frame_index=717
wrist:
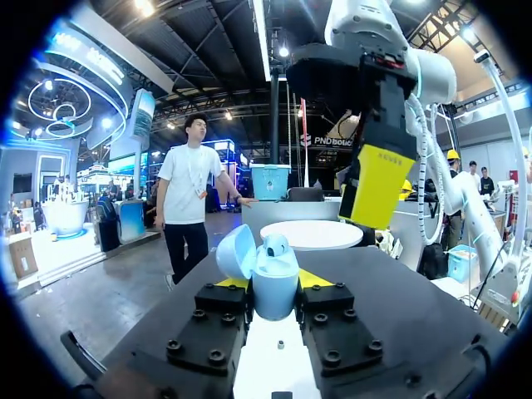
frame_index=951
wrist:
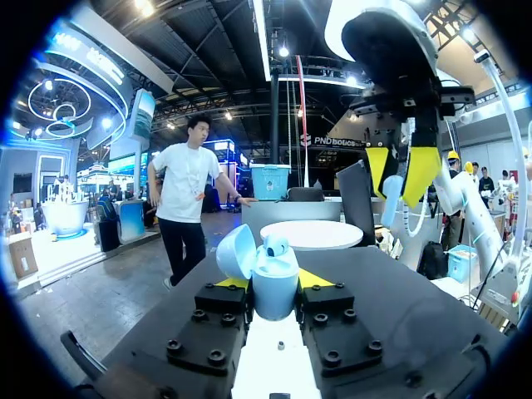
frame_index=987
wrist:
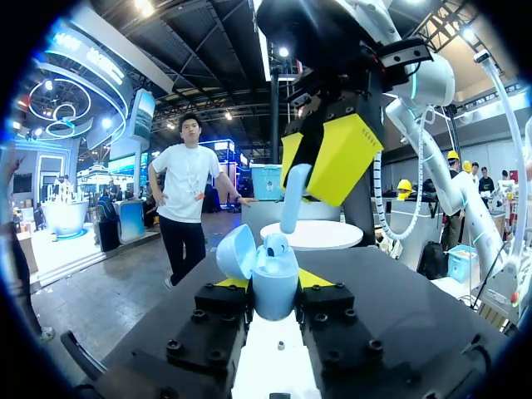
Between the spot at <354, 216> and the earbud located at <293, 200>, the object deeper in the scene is the spot at <354, 216>.
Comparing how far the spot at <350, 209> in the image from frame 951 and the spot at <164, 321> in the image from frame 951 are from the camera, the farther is the spot at <350, 209> in the image from frame 951.
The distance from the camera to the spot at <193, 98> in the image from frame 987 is 4.7 meters.
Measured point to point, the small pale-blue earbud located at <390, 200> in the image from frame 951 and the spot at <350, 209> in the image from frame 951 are 1.2 meters apart.
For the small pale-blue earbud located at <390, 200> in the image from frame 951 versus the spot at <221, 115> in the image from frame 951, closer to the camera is the small pale-blue earbud located at <390, 200> in the image from frame 951.
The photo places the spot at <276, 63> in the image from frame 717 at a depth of 2.5 meters.
